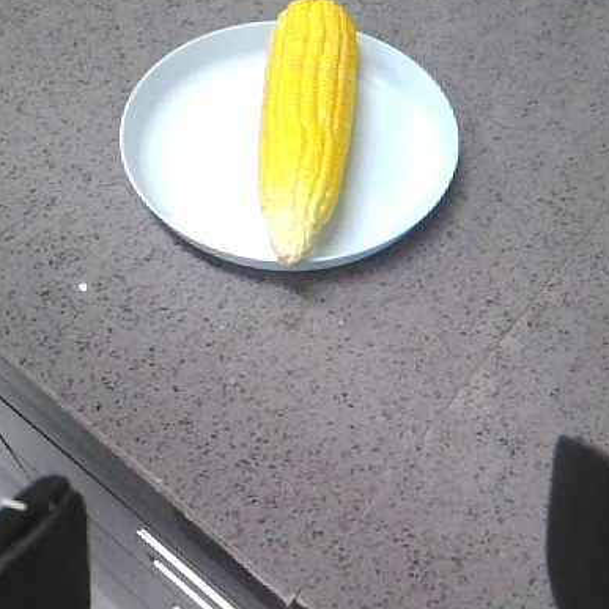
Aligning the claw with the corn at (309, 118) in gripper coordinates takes 0.005 metres left and 0.026 metres up.
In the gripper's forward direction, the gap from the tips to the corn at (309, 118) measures 0.298 metres.
